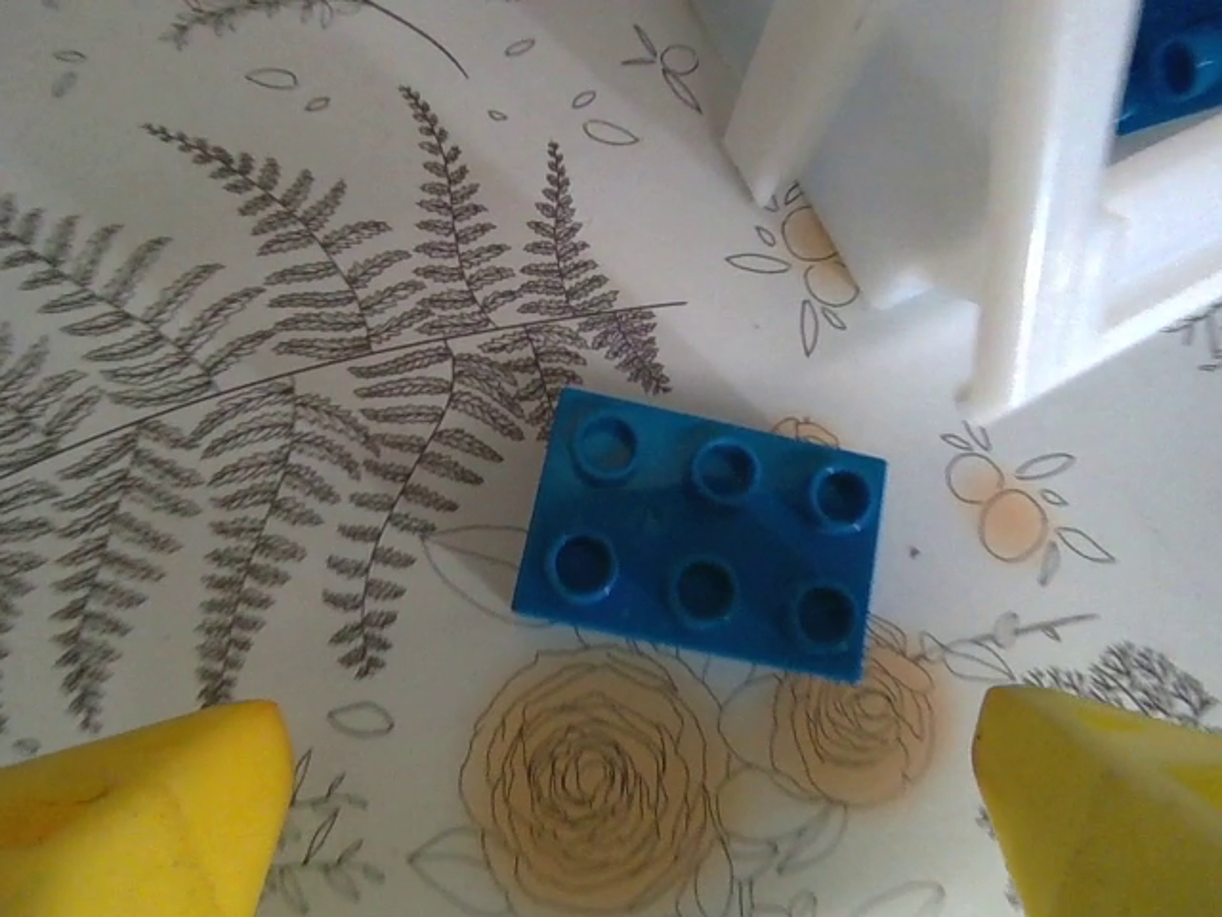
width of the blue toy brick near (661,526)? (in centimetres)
Roughly 3.0cm.
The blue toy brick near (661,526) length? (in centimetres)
Roughly 4.7cm.
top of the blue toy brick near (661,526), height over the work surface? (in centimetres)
Roughly 2.4cm.
